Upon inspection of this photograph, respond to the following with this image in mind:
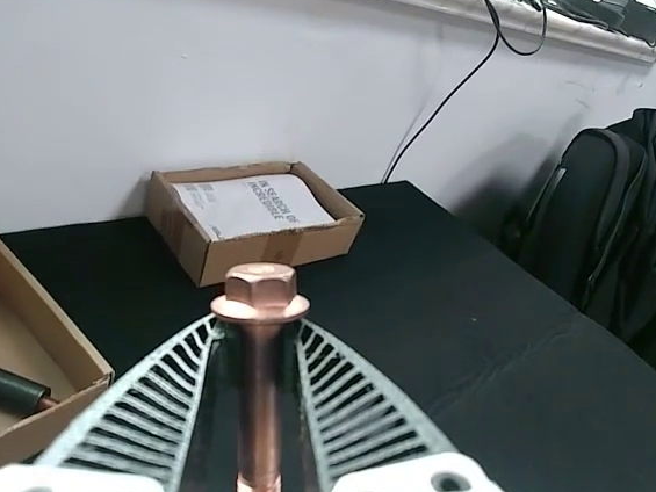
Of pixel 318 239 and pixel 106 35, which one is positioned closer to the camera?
pixel 106 35

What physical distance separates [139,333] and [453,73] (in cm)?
48.4

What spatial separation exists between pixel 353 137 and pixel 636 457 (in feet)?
1.363

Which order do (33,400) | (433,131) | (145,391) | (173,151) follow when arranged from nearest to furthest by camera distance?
(145,391), (33,400), (173,151), (433,131)

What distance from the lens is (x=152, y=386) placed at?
0.098 meters

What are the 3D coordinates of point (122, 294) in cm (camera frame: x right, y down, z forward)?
(-16.3, 3.8, 41.2)

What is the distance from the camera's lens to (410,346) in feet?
1.597

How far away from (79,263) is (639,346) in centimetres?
105.0

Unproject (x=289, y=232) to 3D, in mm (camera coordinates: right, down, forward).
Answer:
(-35, -12, 474)

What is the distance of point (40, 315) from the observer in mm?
331

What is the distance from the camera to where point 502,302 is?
2.001 ft

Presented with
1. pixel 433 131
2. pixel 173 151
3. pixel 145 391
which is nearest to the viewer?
pixel 145 391

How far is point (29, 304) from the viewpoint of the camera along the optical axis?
0.335m

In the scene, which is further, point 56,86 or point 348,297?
point 348,297

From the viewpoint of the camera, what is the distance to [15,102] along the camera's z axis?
365 millimetres

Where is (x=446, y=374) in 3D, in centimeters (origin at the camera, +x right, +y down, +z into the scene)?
(10.4, 11.3, 47.3)

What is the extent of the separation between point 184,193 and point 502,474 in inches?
13.38

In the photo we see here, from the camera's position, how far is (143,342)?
0.380m

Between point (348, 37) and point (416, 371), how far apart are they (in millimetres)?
322

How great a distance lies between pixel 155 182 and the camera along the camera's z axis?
1.525ft

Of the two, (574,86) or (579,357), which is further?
(574,86)

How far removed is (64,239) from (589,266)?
2.403 ft

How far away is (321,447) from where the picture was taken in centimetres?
8.8
